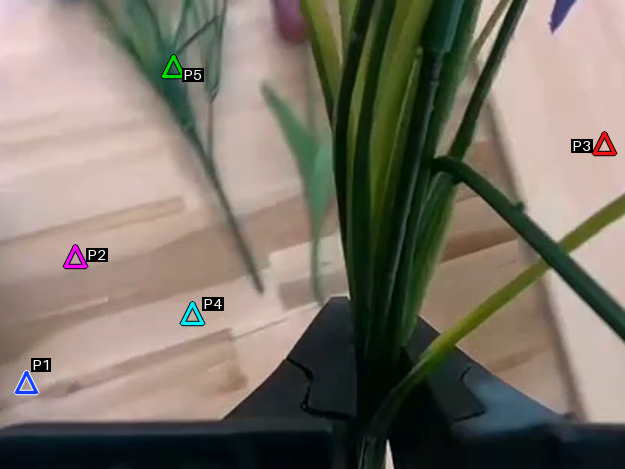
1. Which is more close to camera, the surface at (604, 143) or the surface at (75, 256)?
The surface at (604, 143)
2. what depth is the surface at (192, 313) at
34.1 cm
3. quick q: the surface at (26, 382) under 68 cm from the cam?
Yes
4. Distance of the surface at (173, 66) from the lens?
35.7 cm
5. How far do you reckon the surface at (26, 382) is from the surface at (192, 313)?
11.1 cm
